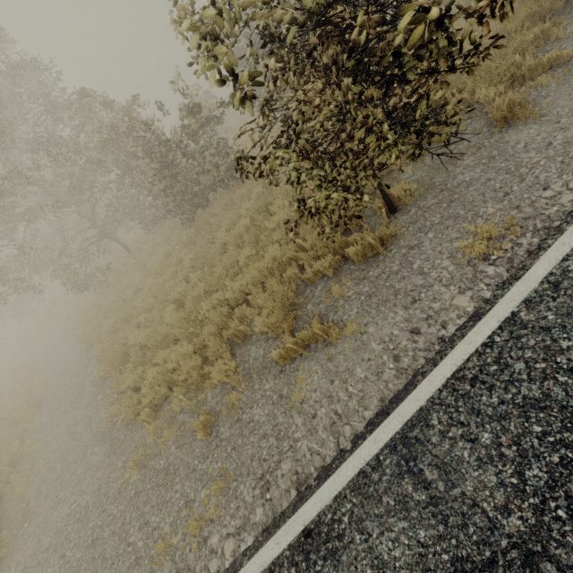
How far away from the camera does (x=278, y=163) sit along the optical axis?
321 cm

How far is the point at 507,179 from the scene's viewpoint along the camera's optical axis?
4.13 m

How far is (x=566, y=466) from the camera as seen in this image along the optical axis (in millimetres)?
2018

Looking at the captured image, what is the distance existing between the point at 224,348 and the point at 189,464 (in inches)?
75.8

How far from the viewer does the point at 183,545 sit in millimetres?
3713

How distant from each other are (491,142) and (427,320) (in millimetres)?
3505

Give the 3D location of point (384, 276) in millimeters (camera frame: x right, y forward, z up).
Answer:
(1516, 4430, 159)

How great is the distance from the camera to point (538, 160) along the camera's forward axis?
13.1 ft

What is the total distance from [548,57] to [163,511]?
31.7ft

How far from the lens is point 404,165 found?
6043 mm

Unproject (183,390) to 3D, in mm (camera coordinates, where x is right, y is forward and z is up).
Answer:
(-2082, 5770, -2100)

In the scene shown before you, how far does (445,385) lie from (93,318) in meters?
16.0

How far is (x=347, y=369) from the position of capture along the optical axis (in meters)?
3.82

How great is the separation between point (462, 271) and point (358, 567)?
327cm

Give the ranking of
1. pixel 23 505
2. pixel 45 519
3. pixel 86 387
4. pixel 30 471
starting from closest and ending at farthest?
1. pixel 45 519
2. pixel 23 505
3. pixel 30 471
4. pixel 86 387

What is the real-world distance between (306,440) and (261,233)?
5.55 m

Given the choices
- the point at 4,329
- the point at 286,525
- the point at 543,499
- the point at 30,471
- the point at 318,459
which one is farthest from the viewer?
the point at 4,329

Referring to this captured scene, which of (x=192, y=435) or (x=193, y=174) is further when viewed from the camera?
(x=193, y=174)

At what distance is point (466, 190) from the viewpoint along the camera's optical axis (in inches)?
177

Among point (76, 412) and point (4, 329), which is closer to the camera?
point (76, 412)

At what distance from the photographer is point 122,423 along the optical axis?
22.7ft

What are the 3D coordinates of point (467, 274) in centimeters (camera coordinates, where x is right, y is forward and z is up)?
(227, 359, 15)

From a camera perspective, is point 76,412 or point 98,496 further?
point 76,412
